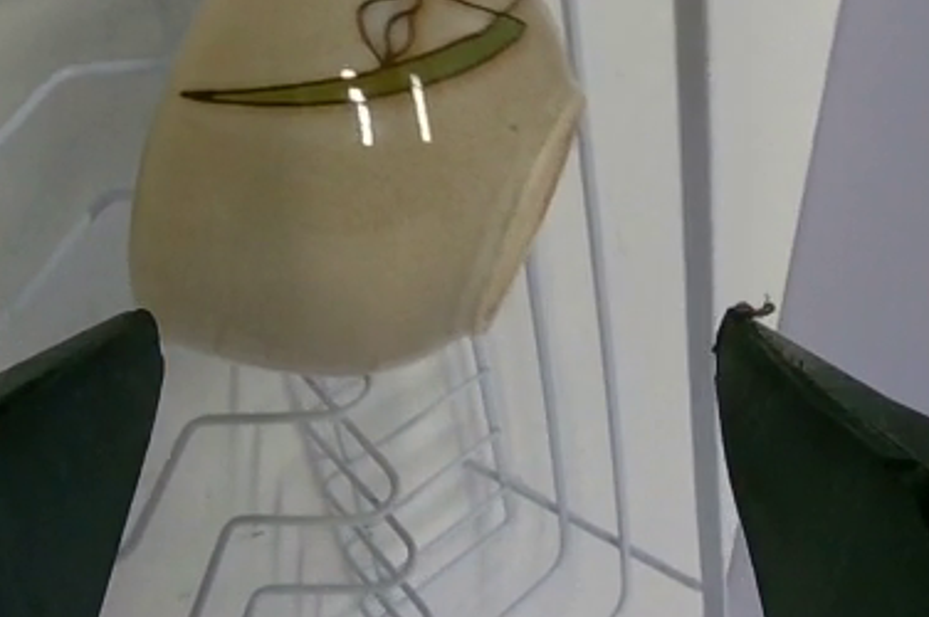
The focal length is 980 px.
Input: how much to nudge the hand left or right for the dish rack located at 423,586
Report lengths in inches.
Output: left: 0.5 inches
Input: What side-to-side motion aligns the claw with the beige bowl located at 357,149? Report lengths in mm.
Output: left: 14 millimetres
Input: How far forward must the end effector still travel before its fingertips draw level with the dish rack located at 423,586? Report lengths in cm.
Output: 6.1 centimetres
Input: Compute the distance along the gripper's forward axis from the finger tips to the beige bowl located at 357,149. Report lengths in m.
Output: 0.038 metres
